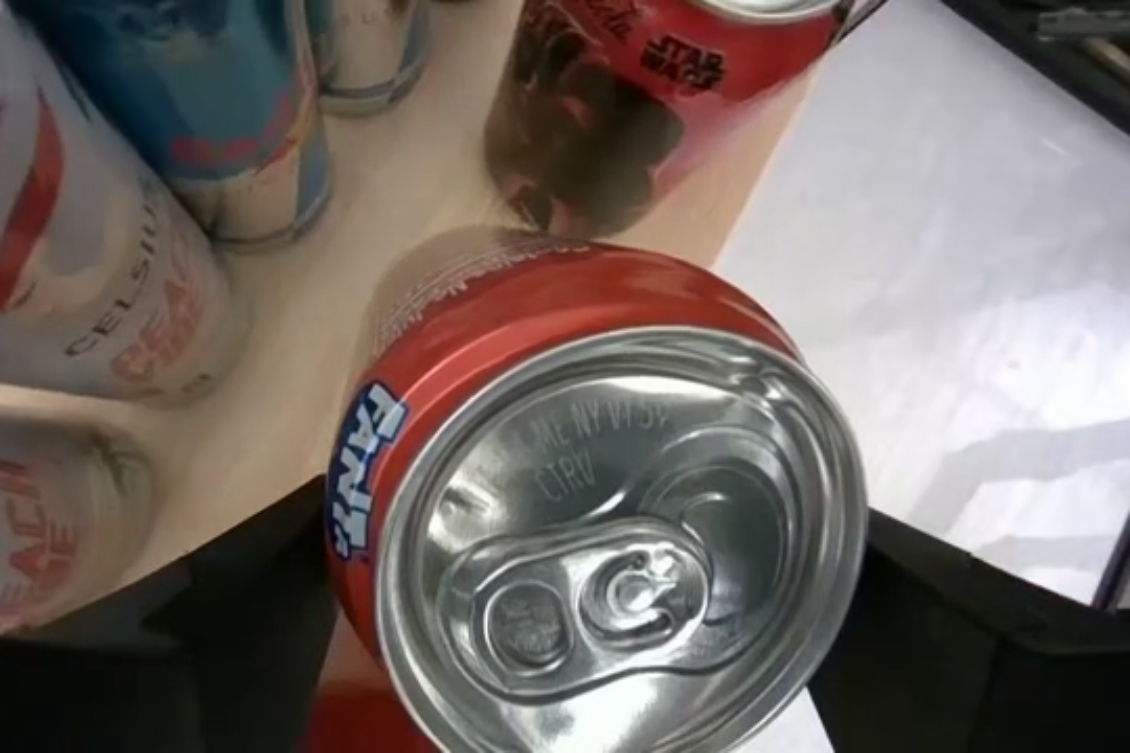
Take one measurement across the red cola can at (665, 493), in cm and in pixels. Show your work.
Physical span ≈ 5.9 cm
Edges: (327, 485), (864, 499)
Span in the image = √((864 - 327)² + (499 - 485)²) = 537 px
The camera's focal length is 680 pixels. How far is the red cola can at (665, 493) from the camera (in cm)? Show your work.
Depth = focal length · physical span / span in the image = 680 · 5.9 / 537 = 7.5 cm
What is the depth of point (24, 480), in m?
0.133
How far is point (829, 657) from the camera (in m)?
0.081
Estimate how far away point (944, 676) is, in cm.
6.4
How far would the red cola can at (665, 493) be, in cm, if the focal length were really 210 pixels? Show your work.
Depth = focal length · physical span / span in the image = 210 · 5.9 / 537 = 2.3 cm
